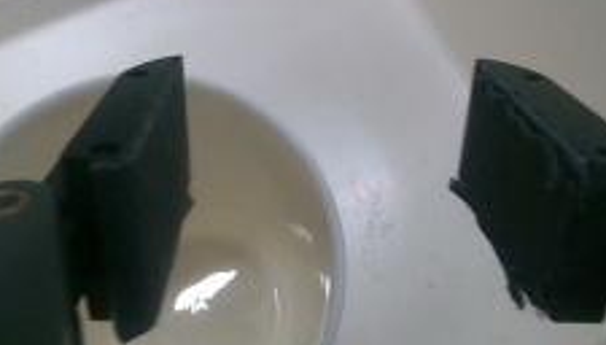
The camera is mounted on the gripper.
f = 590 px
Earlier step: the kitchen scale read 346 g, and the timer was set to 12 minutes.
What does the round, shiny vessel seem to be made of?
Glazed ceramic or glossy plastic
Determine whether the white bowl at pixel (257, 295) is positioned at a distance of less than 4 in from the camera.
No
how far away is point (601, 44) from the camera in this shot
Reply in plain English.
The image puts point (601, 44) at a depth of 6 in.
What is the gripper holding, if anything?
Nothing, its jaws are open
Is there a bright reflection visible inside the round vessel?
Yes, a bright patch of light shows on its inner surface.
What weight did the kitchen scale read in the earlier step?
The kitchen scale read 346 g.
